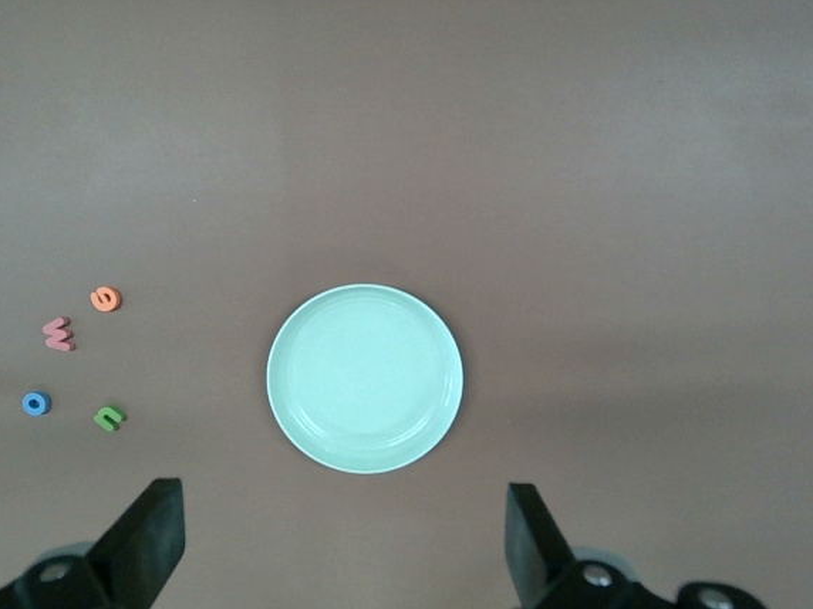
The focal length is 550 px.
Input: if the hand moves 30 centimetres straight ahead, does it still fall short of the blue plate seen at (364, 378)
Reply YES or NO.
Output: YES
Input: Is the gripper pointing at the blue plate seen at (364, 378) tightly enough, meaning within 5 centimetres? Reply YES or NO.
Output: NO
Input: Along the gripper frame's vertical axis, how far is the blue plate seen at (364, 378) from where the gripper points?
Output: down 7.6 centimetres
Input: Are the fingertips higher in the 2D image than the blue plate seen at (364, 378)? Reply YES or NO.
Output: NO
